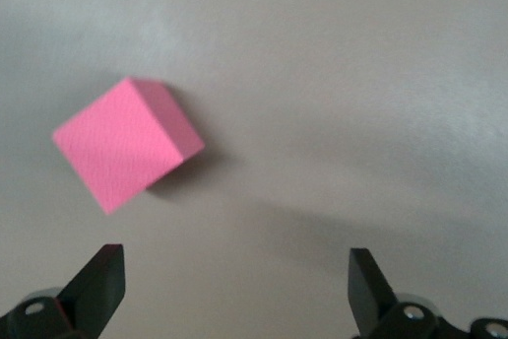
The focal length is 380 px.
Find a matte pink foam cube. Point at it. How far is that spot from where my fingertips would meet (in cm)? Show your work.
Where the fingertips would meet: at (237, 267), depth ≈ 16.4 cm
Matte pink foam cube: at (132, 136), depth ≈ 22.8 cm
Forward = object depth − fingertip depth = 22.8 − 16.4 = 6.4 cm
Right of the fingertips ≈ -6.7 cm
Down from the fingertips ≈ -5.4 cm
Straight-line distance = √(forward² + right² + down²) = √(6.4² + (-6.7)² + (-5.4)²) = 10.7 cm
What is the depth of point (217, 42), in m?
0.279
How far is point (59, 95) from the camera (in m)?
0.288
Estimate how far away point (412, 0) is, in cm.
27.0
